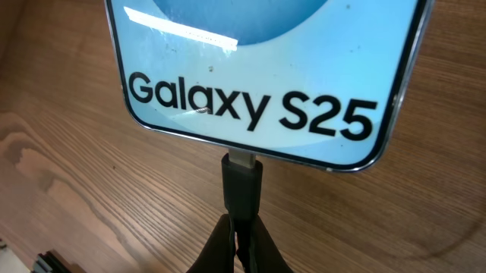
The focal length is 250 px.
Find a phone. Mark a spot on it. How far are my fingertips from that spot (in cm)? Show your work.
Where the fingertips would meet: at (240, 226), depth: about 9.5 cm
Phone: at (269, 78), depth: about 5.2 cm
Forward = object depth - fingertip depth = 5.2 - 9.5 = -4.3 cm
Right of the fingertips: about 0.6 cm
Down from the fingertips: about -4.7 cm
Straight-line distance = sqrt(forward^2 + right^2 + down^2) = sqrt((-4.3)^2 + 0.6^2 + (-4.7)^2) = 6.4 cm
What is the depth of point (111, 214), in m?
0.41
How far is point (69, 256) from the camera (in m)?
0.43
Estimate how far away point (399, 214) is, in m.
0.27
